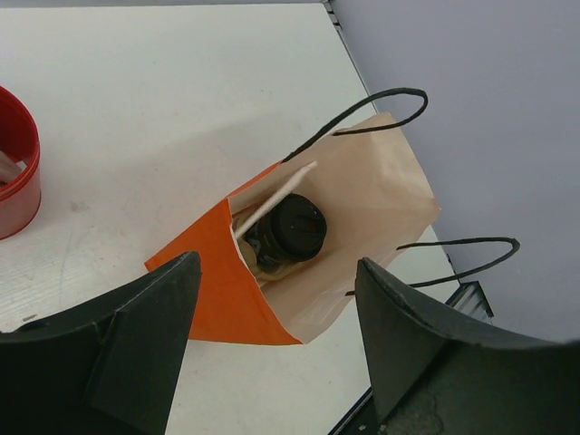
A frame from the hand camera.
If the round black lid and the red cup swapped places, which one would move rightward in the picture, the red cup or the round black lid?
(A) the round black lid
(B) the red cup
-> B
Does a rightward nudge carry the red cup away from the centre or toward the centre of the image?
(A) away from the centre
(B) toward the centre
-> B
